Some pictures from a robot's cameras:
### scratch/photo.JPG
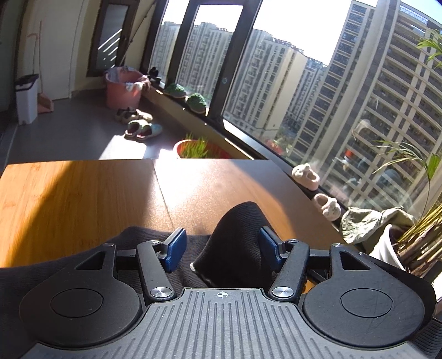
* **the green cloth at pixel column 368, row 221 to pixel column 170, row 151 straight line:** 1.19 m.
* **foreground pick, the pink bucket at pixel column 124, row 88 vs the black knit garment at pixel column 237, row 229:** The black knit garment.
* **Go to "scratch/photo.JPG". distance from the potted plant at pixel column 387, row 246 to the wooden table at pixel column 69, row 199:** 0.80 m.
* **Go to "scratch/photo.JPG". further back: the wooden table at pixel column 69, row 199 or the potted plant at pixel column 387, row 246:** The potted plant.
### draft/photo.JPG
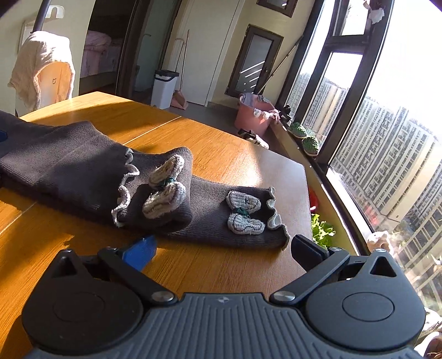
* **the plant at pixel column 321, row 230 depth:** 0.85 m.
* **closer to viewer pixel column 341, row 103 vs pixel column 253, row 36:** Pixel column 341, row 103.
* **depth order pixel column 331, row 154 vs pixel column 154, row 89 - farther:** Pixel column 154, row 89.
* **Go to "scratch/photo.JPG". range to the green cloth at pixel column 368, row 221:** 0.76 m.
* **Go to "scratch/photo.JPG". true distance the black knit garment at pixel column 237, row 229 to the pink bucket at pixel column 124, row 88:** 1.73 m.
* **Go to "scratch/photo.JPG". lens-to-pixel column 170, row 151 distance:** 1.30 m.
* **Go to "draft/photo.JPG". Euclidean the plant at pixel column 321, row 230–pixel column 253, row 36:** 2.15 m.
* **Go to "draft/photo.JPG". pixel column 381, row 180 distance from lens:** 0.81 m.
